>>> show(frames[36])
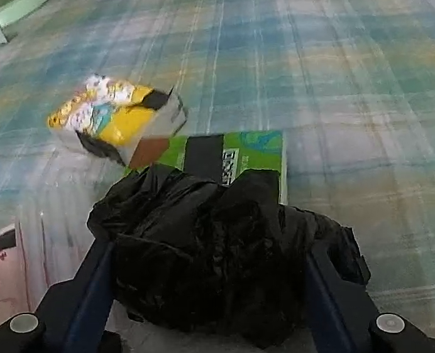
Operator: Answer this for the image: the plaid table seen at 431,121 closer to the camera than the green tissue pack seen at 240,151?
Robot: Nope.
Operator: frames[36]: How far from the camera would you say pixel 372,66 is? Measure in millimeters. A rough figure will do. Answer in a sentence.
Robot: It's about 246 mm away.
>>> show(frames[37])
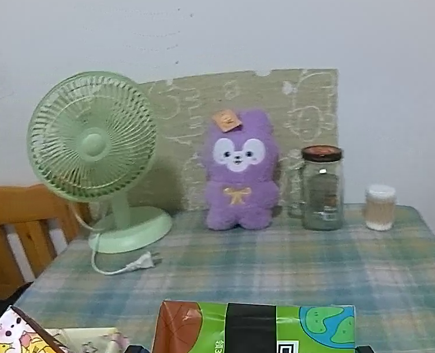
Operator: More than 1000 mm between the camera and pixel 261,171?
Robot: Nope.
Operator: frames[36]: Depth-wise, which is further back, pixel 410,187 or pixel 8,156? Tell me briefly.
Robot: Pixel 8,156.
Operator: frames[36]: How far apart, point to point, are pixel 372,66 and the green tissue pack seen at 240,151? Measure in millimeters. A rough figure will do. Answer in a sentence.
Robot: The distance is about 139 mm.
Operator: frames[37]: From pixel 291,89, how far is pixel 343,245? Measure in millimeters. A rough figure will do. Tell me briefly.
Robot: Just about 310 mm.
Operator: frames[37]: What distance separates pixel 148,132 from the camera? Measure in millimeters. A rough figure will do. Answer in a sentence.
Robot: Its depth is about 567 mm.
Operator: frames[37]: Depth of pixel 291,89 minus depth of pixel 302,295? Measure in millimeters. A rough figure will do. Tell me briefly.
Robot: Just about 224 mm.
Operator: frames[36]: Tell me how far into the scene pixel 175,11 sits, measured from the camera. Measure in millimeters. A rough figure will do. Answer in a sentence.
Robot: It's about 371 mm away.
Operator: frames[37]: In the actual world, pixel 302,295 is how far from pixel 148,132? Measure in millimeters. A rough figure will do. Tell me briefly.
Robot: ~343 mm
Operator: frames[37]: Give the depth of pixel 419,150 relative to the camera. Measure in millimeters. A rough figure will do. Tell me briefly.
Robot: About 648 mm.
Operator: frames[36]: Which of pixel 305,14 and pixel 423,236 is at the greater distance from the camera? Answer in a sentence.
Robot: Pixel 305,14 is the farther one.
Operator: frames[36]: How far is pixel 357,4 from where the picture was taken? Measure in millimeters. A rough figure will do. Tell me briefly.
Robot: About 321 mm from the camera.
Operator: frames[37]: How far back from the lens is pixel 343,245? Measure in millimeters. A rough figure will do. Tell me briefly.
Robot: Approximately 551 mm.
